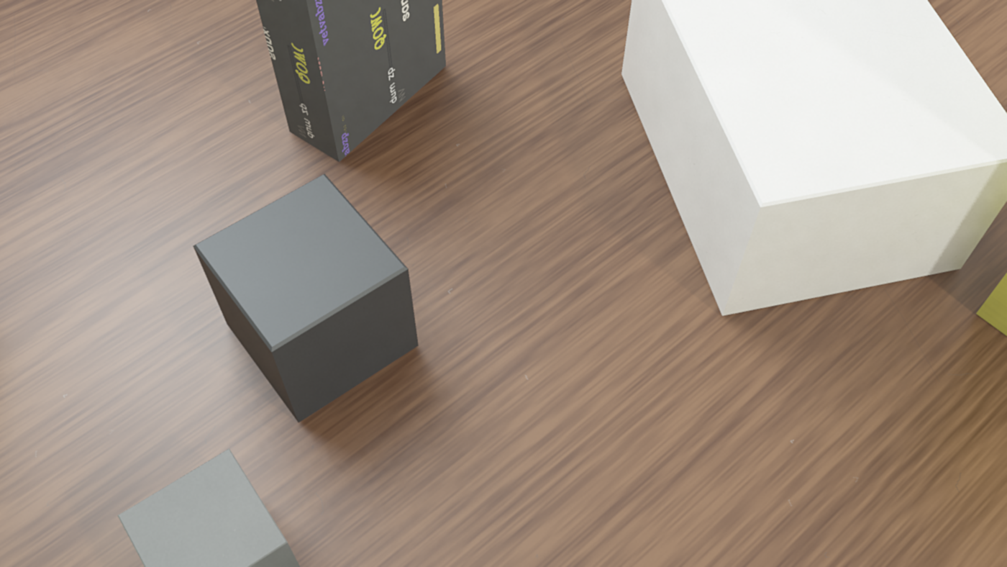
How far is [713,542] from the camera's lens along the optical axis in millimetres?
298

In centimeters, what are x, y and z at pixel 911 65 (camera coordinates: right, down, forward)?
(13.5, -7.2, 32.5)

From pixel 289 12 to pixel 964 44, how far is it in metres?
0.284

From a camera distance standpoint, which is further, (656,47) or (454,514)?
(656,47)

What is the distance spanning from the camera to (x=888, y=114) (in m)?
0.313

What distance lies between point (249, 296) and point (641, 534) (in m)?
0.138

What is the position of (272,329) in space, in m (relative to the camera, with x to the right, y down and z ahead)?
(-0.067, 0.013, 0.285)

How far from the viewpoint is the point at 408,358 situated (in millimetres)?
334

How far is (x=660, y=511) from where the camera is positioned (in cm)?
30.4

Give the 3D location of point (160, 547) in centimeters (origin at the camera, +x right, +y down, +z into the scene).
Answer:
(-9.1, 7.0, 26.2)

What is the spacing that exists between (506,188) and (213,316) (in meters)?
0.117

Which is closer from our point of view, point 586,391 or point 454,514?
point 454,514

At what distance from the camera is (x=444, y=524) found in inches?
11.86

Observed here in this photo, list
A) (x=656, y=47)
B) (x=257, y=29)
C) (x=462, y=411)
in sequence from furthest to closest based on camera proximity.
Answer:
(x=257, y=29)
(x=656, y=47)
(x=462, y=411)

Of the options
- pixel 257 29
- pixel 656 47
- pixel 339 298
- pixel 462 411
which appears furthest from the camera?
pixel 257 29

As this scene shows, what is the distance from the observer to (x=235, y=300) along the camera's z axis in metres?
0.290

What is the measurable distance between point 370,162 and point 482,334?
0.293ft

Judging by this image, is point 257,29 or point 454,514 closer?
point 454,514

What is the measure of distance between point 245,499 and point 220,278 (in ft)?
0.219

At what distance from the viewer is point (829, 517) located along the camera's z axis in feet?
0.994

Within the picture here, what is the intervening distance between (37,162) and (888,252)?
1.038ft

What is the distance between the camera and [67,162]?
38.2cm

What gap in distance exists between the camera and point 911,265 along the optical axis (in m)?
0.344
